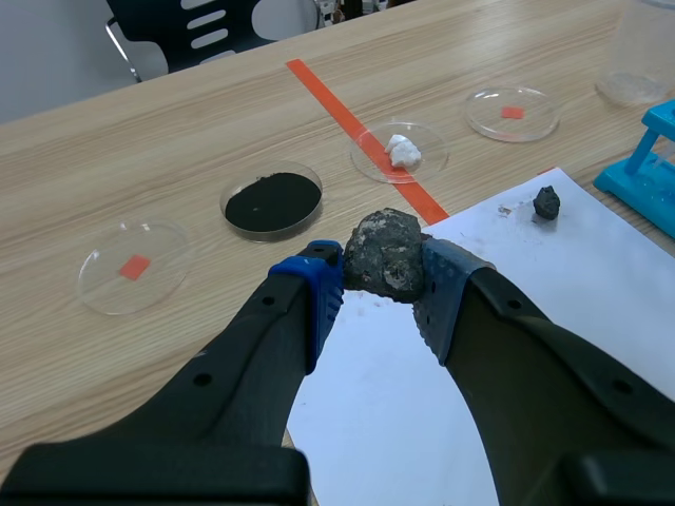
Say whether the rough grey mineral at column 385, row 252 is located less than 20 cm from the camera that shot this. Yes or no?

yes

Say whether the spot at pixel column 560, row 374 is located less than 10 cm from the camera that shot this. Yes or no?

yes

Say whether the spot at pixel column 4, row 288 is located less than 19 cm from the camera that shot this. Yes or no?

no

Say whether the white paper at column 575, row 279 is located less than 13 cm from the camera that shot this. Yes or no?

no

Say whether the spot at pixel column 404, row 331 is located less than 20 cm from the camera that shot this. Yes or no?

no

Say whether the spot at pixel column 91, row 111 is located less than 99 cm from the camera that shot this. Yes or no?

yes

